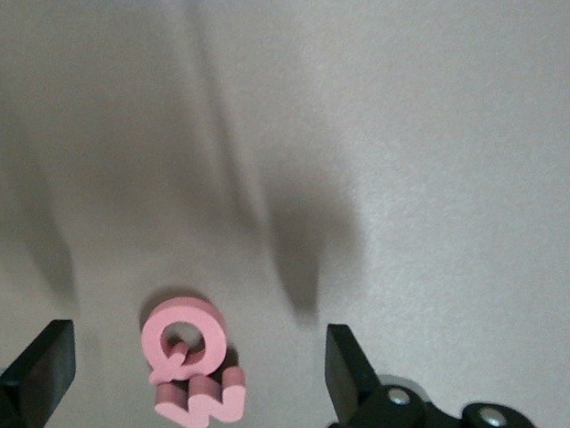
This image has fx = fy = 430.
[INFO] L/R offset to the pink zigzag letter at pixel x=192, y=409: left: 0.003 m
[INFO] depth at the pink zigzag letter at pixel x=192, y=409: 0.161 m
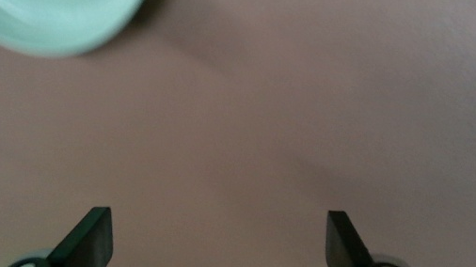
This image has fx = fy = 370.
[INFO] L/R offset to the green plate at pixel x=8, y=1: left: 0.175 m
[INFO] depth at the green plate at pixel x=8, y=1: 0.287 m
